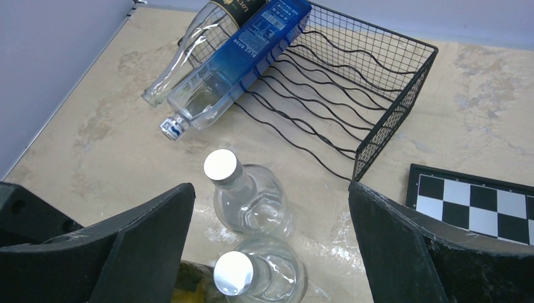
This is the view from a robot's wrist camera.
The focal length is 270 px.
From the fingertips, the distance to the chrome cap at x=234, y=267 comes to 9cm.
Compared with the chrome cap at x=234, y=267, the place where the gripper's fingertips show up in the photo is higher.
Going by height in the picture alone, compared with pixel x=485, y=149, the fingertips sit lower.
